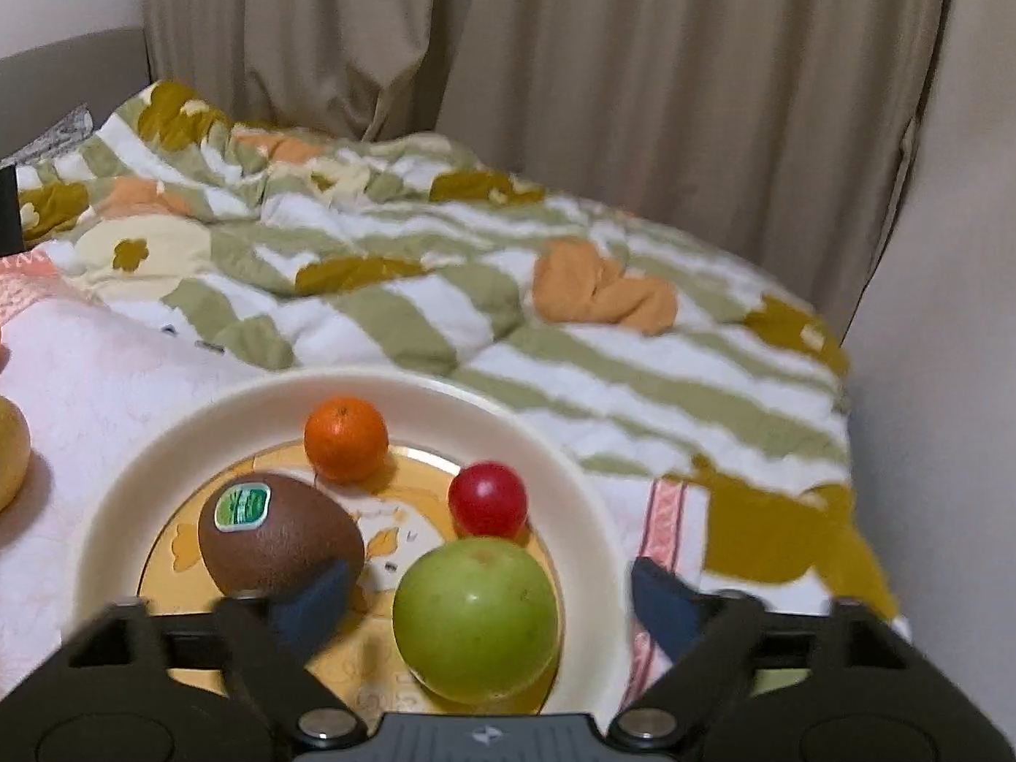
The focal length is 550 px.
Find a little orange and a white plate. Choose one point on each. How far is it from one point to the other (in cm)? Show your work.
Little orange: at (345, 433), depth ≈ 21.6 cm
White plate: at (463, 427), depth ≈ 23.9 cm
Gap in the image plane ≈ 4.7 cm
Depth gap = 23.9 - 21.6 = 2.3 cm
Distance = √(gap in the image plane² + depth gap²) = √(4.7² + 2.3²) = 5.2 cm
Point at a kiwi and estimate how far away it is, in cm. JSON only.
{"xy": [268, 532], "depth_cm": 15.9}
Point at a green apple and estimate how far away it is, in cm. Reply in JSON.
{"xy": [475, 614], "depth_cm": 15.1}
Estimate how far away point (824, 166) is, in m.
0.93
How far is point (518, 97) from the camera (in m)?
1.14
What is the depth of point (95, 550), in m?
0.16
